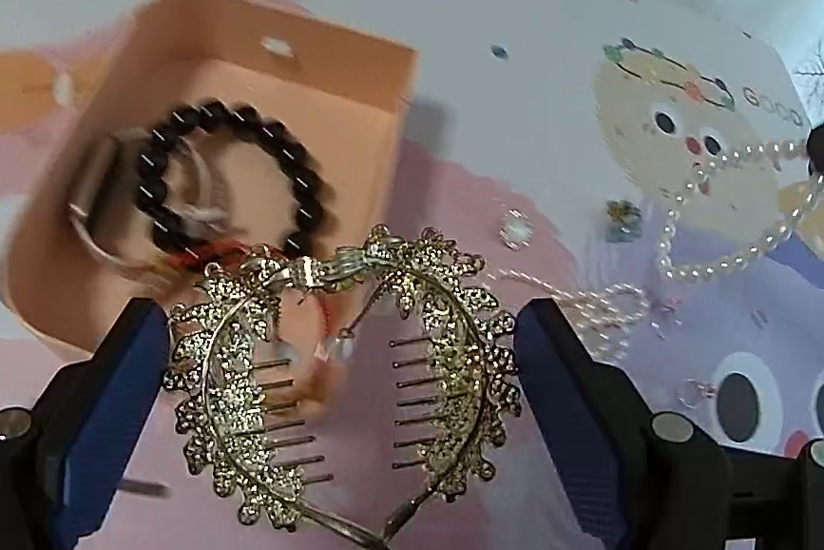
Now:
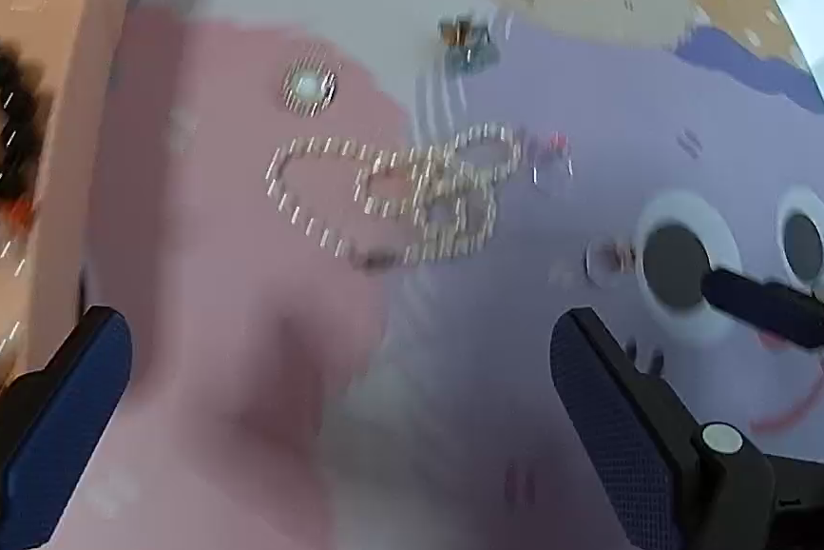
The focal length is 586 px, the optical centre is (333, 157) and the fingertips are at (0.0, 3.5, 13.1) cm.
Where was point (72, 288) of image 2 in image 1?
[345, 334]
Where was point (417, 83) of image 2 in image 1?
[585, 243]
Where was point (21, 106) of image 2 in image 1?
[308, 188]
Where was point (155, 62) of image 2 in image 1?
[409, 184]
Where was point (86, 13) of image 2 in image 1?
[390, 141]
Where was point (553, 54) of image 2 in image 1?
[677, 238]
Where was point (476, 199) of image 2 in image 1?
[616, 333]
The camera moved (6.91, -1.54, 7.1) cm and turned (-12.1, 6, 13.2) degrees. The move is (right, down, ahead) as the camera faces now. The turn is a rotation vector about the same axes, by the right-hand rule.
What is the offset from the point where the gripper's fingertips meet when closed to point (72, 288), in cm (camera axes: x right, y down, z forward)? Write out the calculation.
Match in image 1: (345, 334)
Lens distortion: too large to triangulate
Depth by eye ≈ 16.4 cm
Right of the camera ≈ -8.0 cm
Down from the camera ≈ 4.0 cm
Offset = (right, down, depth) - fingertips = (-8.0, 4.0, 16.4) - (0.0, 3.5, 13.1) = (-8.0, 0.5, 3.3) cm
Between the fingers? no
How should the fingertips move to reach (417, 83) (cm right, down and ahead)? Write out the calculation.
Match in image 1: (585, 243)
Lens distortion: too large to triangulate
Depth by eye ≈ 22.6 cm
Right of the camera = (x - centre x) × depth / focal length = (417 - 333) × 22.6 / 586 = 3.2 cm
Down from the camera = (y - centre y) × depth / focal length = (83 - 157) × 22.6 / 586 = -2.9 cm
Offset = (right, down, depth) - fingertips = (3.2, -2.9, 22.6) - (0.0, 3.5, 13.1) = (3.2, -6.4, 9.5) cm
Between the fingers? no
